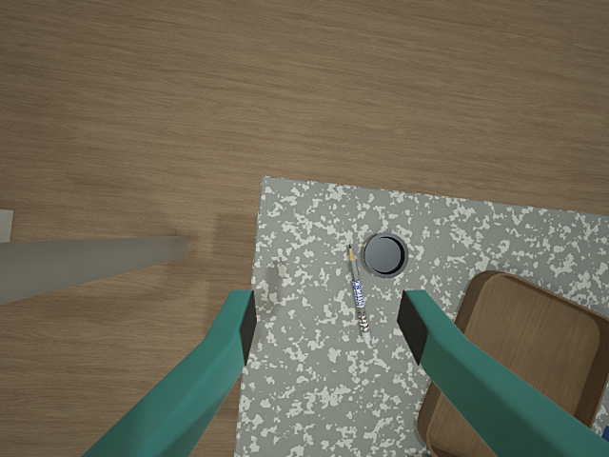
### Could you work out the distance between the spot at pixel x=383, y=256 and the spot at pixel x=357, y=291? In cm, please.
around 5.1 centimeters

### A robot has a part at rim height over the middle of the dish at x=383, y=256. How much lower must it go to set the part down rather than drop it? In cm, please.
around 0.7 centimeters

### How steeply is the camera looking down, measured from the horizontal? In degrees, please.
around 85°

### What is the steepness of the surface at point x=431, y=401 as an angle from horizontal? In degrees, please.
around 89°

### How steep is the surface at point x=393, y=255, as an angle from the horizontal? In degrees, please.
around 0°

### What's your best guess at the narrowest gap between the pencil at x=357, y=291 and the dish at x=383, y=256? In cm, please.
around 0.9 centimeters

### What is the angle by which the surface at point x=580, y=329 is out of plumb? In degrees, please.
around 90°

